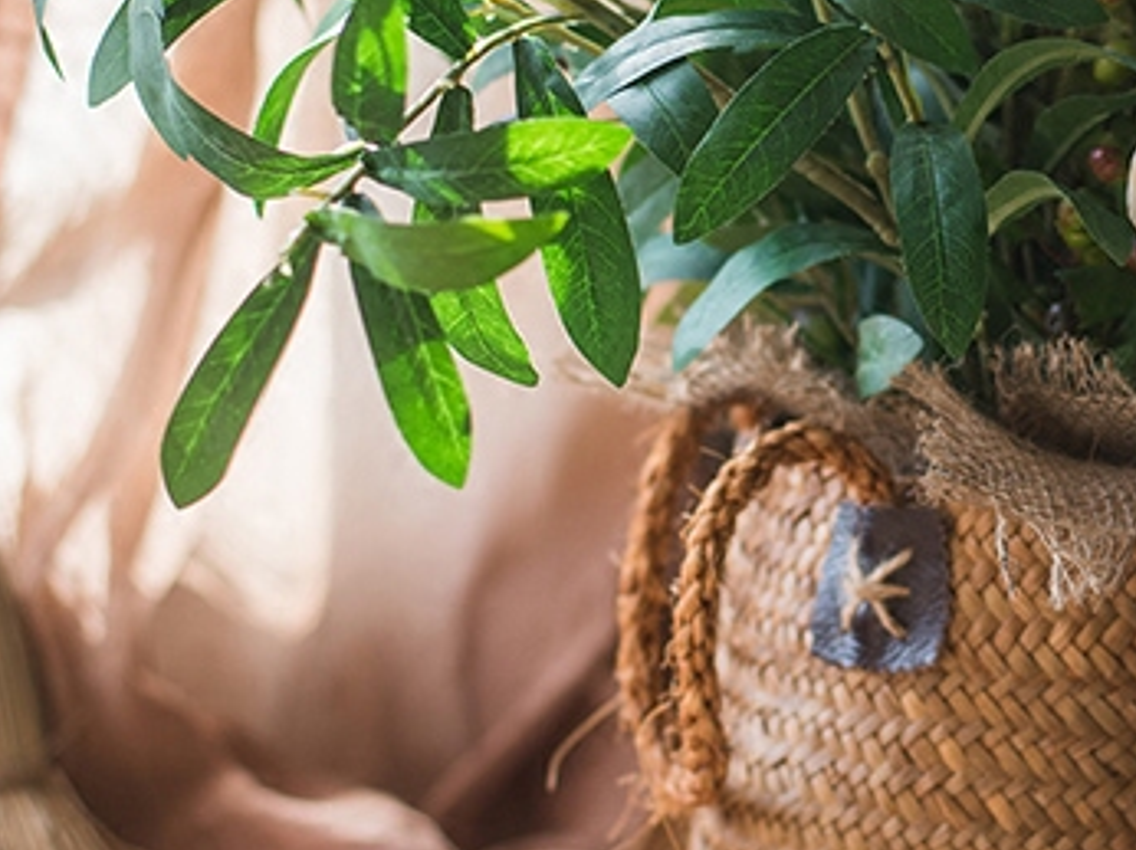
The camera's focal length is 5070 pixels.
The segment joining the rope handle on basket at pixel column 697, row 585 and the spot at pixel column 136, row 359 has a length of 1.1 feet.
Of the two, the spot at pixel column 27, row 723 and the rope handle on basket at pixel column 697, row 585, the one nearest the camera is the rope handle on basket at pixel column 697, row 585.
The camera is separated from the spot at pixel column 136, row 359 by 5.0 feet.
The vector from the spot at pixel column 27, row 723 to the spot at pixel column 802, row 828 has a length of 1.1 feet.
